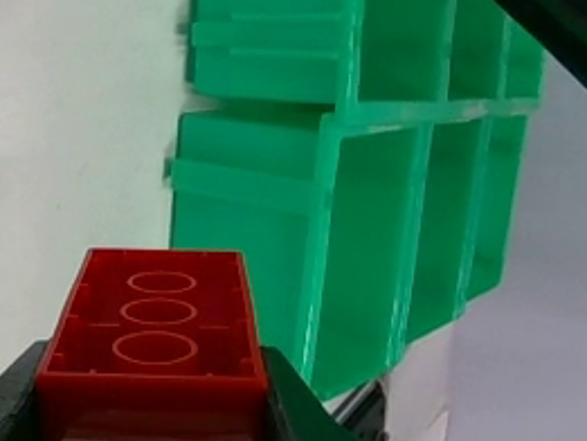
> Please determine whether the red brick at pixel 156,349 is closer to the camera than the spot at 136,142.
Yes
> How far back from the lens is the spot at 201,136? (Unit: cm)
38.9 centimeters
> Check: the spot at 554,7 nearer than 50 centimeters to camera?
Yes
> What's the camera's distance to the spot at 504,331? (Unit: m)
0.857 meters
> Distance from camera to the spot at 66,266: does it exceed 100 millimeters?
Yes
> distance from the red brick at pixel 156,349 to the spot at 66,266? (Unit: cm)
22.6 centimeters
